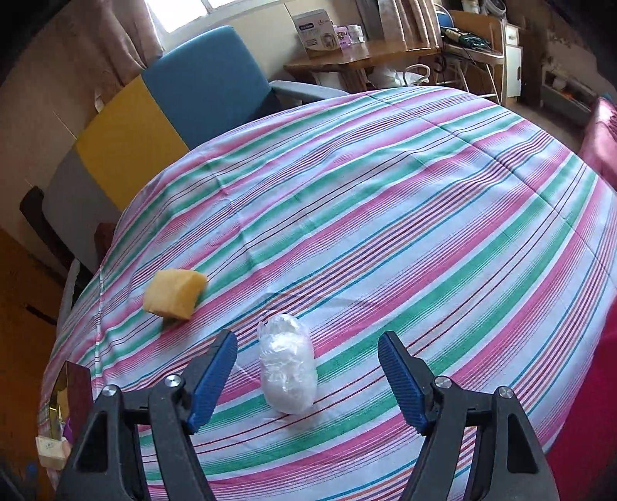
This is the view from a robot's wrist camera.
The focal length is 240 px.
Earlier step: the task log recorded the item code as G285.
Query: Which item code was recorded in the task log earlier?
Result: The item code recorded earlier was G285.
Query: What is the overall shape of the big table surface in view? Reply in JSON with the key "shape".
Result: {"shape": "rounded"}
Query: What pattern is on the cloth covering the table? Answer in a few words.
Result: Multicoloured stripes
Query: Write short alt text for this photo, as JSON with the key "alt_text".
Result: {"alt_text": "A robot gripper with blue-padded fingers reaches over a cloth-covered table holding a crinkled clear-white plastic item and a yellowish block, with a chair behind."}
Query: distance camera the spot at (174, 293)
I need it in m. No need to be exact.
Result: 0.23
